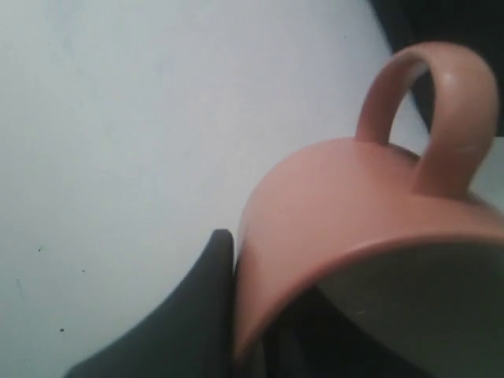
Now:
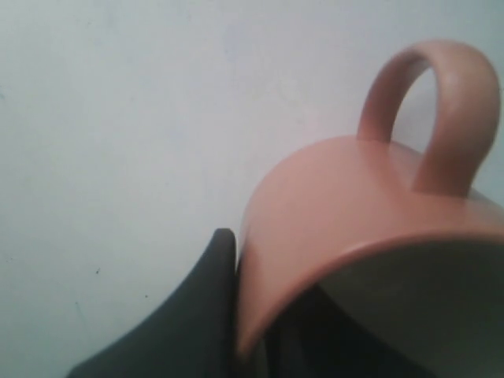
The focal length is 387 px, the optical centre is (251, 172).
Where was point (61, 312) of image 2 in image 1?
[12, 297]
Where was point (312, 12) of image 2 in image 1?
[227, 59]
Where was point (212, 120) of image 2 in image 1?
[153, 132]
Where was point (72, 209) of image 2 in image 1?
[31, 204]
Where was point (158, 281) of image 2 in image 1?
[103, 265]
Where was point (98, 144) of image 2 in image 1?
[58, 150]
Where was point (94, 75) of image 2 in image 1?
[59, 96]
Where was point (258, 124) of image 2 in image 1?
[189, 136]
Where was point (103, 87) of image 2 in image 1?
[66, 105]
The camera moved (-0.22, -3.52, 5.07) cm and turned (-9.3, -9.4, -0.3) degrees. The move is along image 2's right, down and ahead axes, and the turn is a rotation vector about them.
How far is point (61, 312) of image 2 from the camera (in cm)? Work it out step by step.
Same point in image 1: (12, 297)
Lens distortion: small
With the camera's turn undone = (12, 297) rotated by (9.3, 9.4, 0.3) degrees = (98, 223)
Disparity in y = 223 - 312 = -89 px
Pixels from centre = 223 - 172 = 51 px
Depth = (focal length × move down - pixels from centre × move ahead) / disparity = (387 × (-3.52) - 51 × 5.07) / (-89) = (-1362.24 - 258.57) / (-89) = -1620.81 / (-89) = 18.2 cm
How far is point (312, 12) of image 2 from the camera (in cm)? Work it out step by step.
Same point in image 1: (227, 59)
Lens distortion: small
With the camera's turn undone = (227, 59) rotated by (9.3, 9.4, 0.3) degrees = (292, -14)
Disparity in y = -14 - 12 = -26 px
Pixels from centre = -14 - 172 = -186 px
Depth = (focal length × move down - pixels from centre × move ahead) / disparity = (387 × (-3.52) - (-186) × 5.07) / (-26) = (-1362.24 - (-943.02)) / (-26) = -419.22 / (-26) = 16.1 cm
